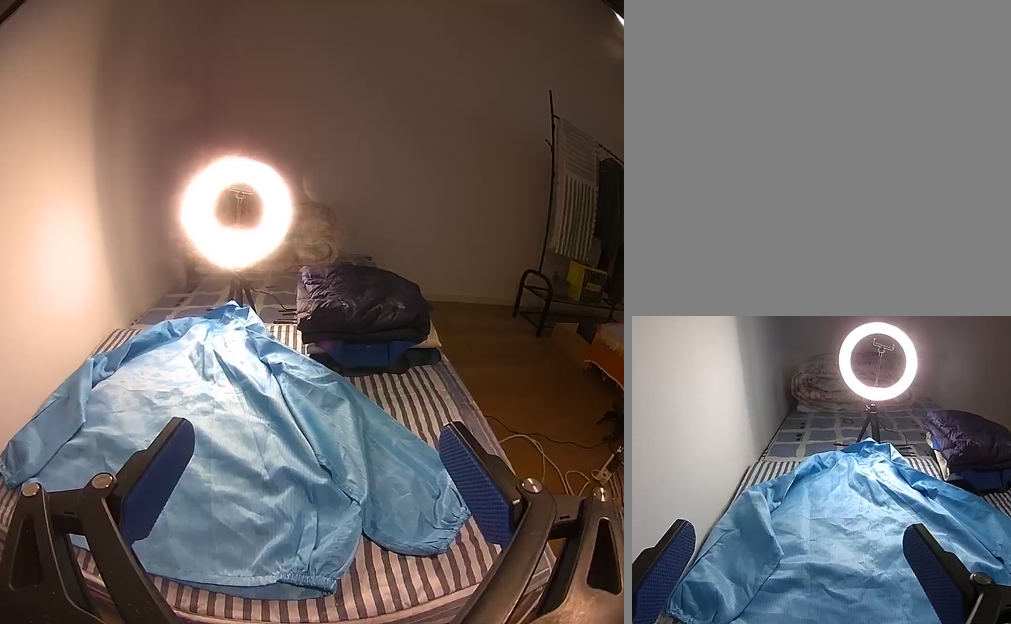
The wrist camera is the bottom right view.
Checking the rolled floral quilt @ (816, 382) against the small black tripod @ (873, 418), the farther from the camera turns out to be the rolled floral quilt.
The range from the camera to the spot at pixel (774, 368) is 1.118 metres.
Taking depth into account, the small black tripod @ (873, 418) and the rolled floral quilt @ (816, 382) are 0.606 metres apart.
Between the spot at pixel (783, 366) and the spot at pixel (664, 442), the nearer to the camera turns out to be the spot at pixel (664, 442).
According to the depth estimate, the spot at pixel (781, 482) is 0.738 metres from the camera.
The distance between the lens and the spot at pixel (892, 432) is 1.141 metres.
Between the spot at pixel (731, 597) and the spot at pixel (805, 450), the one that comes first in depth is the spot at pixel (731, 597).
